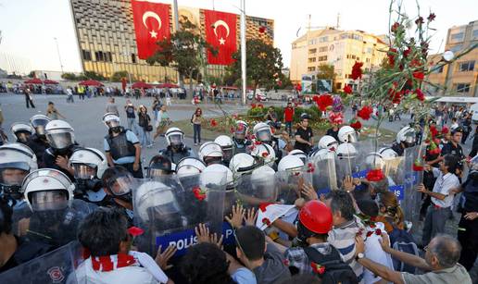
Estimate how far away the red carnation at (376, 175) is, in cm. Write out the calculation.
Opposite edges: (365, 175), (384, 175)
True size ≈ 23.2 cm
Size in pixels = 384 − 365 = 19 px
Focal length ≈ 230 px
Distance from the camera = focal length × true size ÷ size in pixels = 230 × 23.2 ÷ 19 = 280.8 cm
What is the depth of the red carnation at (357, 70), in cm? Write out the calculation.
Opposite edges: (359, 61), (355, 80)
True size ≈ 18.8 cm
Size in pixels = √((359 − 355)² + (80 − 61)²) = 19 px
Distance from the camera = focal length × true size ÷ size in pixels = 230 × 18.8 ÷ 19 = 227.6 cm
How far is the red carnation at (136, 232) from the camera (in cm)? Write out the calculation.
Opposite edges: (127, 231), (143, 231)
True size ≈ 11.6 cm
Size in pixels = 143 − 127 = 16 px
Distance from the camera = focal length × true size ÷ size in pixels = 230 × 11.6 ÷ 16 = 166.8 cm
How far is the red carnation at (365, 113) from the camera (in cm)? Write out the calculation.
Opposite edges: (357, 112), (372, 112)
True size ≈ 15.0 cm
Size in pixels = 372 − 357 = 15 px
Distance from the camera = focal length × true size ÷ size in pixels = 230 × 15.0 ÷ 15 = 230.0 cm
